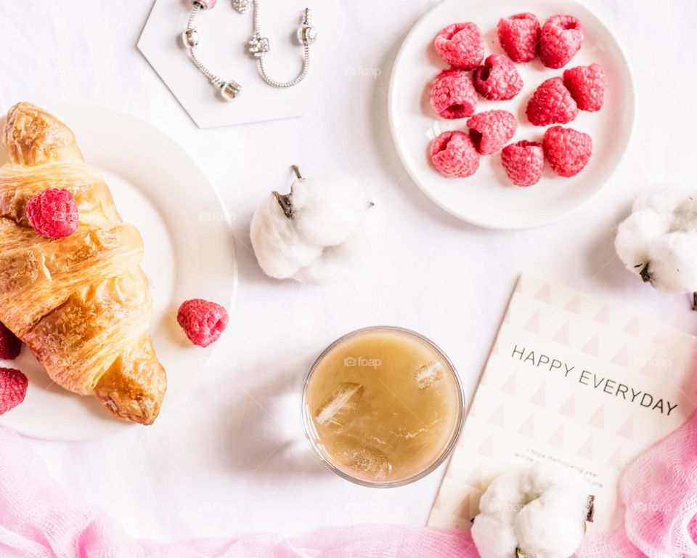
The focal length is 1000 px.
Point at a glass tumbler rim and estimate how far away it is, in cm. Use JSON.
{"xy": [450, 442], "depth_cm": 47.9}
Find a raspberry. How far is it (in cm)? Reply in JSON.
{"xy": [551, 104], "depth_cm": 49.1}
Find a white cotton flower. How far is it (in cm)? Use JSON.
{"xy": [314, 229], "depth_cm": 46.9}
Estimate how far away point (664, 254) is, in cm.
48.7
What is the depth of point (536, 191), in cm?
50.5
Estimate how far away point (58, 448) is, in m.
0.507
